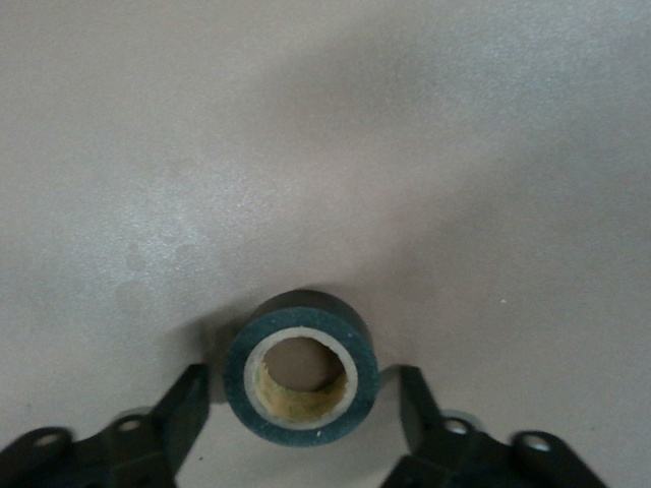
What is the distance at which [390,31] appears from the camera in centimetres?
12.3

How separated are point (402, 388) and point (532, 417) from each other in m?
0.05

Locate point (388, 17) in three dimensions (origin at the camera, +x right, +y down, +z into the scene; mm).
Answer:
(19, -72, 122)

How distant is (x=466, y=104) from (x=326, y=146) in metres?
0.05

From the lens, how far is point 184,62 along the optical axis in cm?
12.6

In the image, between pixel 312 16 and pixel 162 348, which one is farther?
pixel 162 348

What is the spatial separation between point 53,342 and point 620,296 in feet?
0.69

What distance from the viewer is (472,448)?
101 mm

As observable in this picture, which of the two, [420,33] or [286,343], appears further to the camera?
[286,343]

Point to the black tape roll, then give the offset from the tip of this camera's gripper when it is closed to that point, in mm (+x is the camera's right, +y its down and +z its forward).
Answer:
(301, 433), offset (1, 0, -32)

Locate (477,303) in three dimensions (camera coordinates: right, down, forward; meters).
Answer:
(0.053, 0.020, 0.141)

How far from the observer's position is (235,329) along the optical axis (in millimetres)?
145

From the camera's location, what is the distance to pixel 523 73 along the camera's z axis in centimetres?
12.5

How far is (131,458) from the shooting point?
0.09 metres

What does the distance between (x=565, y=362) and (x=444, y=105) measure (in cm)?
10.3

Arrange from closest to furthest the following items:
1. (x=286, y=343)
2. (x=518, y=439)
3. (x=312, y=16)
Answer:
(x=518, y=439) < (x=312, y=16) < (x=286, y=343)

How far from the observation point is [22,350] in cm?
14.8

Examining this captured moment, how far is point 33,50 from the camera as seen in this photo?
4.97 inches
